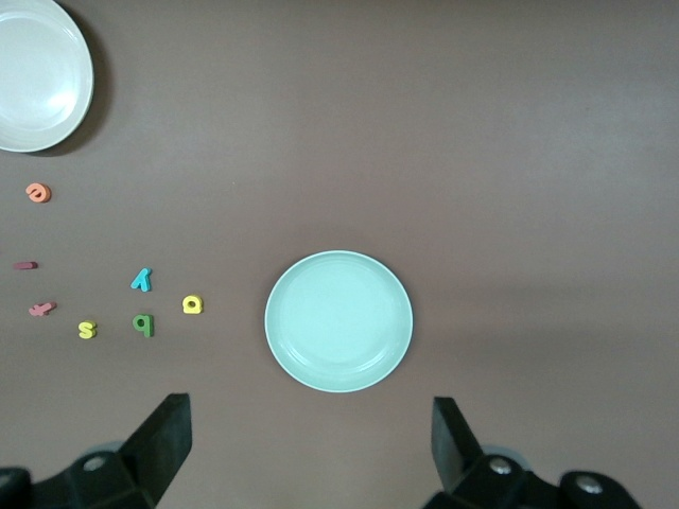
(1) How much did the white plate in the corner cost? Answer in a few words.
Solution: can't tell from the photo
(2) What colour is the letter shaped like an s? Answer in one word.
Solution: yellow
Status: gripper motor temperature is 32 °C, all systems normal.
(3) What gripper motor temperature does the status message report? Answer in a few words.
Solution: 32 °C
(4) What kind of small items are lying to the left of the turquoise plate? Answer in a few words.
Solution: small colourful letters
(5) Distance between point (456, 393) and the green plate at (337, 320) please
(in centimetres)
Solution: ~20.3 cm.
